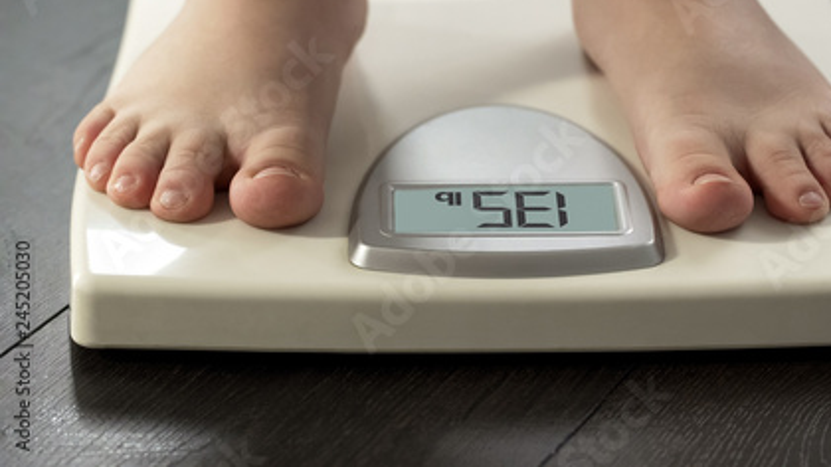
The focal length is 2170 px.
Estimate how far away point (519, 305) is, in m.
0.728
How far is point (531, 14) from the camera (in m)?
0.898
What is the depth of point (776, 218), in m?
0.762
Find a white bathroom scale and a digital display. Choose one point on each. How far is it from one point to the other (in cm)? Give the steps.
White bathroom scale: at (505, 200), depth ≈ 76.4 cm
Digital display: at (507, 208), depth ≈ 76.0 cm
Difference across the image ≈ 0.3 cm
Depth difference = 76.4 − 76.0 = 0.4 cm
Distance = √(difference across the image² + depth difference²) = √(0.3² + 0.4²) = 0.5 cm
